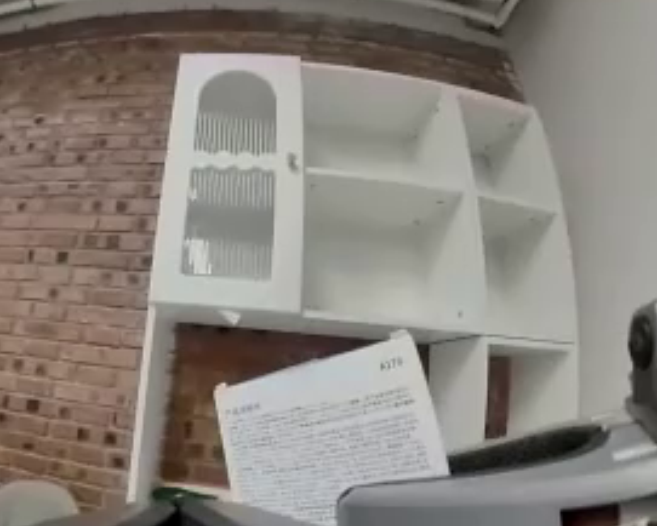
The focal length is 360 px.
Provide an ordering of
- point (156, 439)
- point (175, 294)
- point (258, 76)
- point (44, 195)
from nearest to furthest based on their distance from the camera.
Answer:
point (175, 294) → point (156, 439) → point (258, 76) → point (44, 195)

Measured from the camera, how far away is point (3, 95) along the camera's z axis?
100.9 cm

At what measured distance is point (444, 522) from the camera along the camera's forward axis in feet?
0.316

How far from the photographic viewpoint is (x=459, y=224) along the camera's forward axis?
3.109 feet

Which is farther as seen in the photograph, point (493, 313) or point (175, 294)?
point (493, 313)

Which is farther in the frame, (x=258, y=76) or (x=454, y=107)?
(x=454, y=107)

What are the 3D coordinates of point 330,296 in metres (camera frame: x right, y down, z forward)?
(0.008, 0.090, 1.024)

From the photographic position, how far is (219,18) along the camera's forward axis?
133.3 centimetres

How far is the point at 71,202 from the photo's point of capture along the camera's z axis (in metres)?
0.963

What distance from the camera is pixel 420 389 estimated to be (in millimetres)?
136

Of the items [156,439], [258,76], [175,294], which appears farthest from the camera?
[258,76]

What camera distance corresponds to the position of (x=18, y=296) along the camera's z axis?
833mm

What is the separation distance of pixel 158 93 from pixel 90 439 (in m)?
1.177

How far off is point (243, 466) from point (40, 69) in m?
1.662

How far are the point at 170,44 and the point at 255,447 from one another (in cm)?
152.6

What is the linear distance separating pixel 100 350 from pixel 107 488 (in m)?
0.408

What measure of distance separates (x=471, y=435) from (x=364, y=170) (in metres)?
0.767

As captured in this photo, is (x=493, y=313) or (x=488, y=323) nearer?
(x=488, y=323)

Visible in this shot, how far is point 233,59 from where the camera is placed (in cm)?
86.7

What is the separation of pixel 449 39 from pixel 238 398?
185.2 cm

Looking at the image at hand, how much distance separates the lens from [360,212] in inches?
40.45

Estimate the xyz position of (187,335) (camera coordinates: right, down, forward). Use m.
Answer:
(-0.377, 0.200, 0.950)

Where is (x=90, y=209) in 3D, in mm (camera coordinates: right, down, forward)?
(-711, -189, 974)
